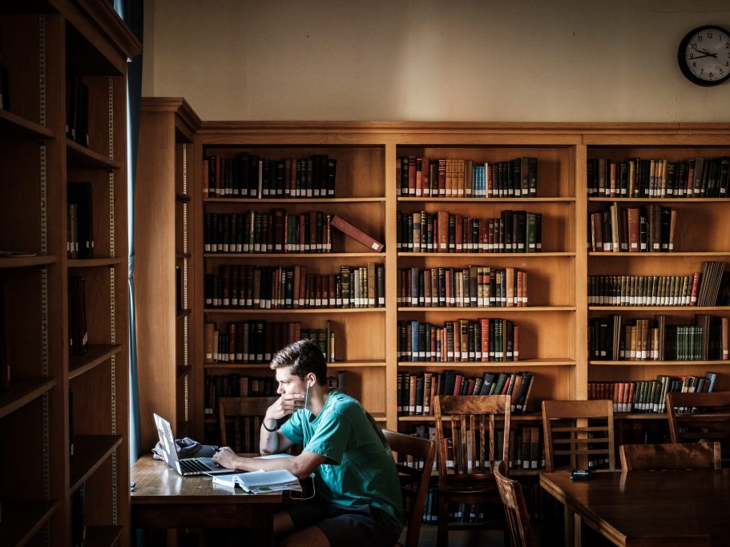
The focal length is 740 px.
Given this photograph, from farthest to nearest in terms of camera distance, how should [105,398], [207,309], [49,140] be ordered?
[207,309], [105,398], [49,140]

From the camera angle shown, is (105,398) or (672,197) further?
(672,197)

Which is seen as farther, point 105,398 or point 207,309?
point 207,309

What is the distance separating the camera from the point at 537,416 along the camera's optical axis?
4556 millimetres

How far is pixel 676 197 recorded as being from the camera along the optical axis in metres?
4.55

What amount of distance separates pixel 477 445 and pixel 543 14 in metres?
2.77

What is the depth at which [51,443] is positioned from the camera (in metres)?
2.05

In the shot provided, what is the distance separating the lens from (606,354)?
459 cm

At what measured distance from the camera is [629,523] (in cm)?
256

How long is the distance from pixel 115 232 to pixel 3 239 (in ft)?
2.37

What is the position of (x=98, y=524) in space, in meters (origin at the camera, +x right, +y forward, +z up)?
(-0.98, 2.74, -0.92)

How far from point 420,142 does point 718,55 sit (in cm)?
210

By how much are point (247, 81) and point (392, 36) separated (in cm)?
96

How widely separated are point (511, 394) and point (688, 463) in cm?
135

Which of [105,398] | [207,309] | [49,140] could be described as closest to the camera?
[49,140]

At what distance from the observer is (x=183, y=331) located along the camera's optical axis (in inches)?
168

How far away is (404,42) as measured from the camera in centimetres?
471

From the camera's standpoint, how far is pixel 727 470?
331 cm

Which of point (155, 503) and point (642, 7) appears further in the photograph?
point (642, 7)

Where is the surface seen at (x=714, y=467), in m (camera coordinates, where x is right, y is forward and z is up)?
(1.60, 3.37, -0.89)

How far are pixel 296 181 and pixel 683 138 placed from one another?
2359 mm

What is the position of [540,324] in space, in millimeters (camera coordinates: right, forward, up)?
(1125, 4739, -328)

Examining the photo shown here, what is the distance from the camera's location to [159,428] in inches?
128
